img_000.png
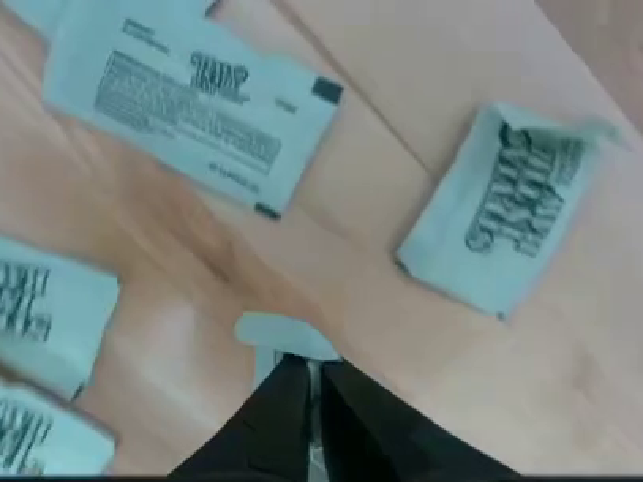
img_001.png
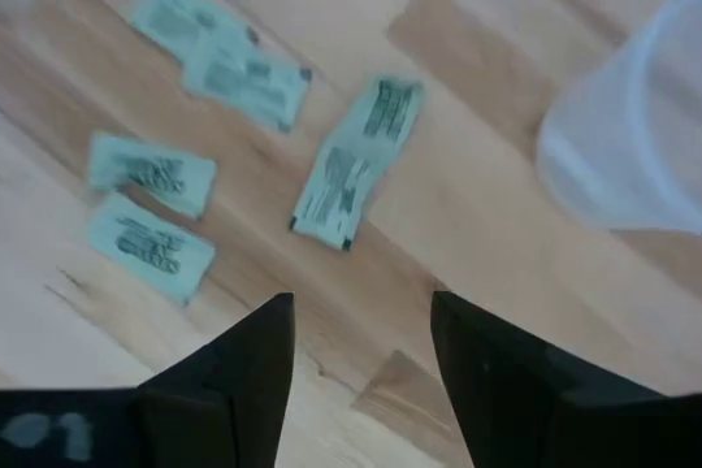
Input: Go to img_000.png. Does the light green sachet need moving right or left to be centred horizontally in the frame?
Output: Left.
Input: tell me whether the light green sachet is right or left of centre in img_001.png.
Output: Left.
